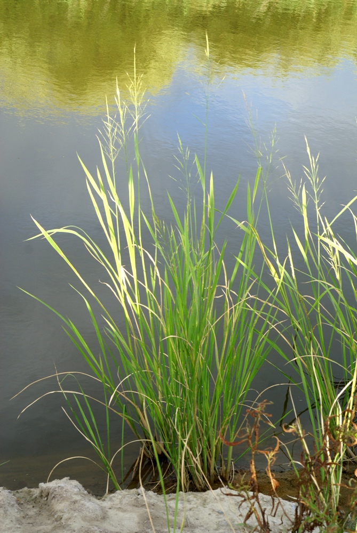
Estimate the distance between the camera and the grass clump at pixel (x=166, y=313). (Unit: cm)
about 191 centimeters
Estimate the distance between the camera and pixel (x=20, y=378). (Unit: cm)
about 236 centimeters
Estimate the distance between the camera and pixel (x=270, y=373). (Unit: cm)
about 246 centimeters
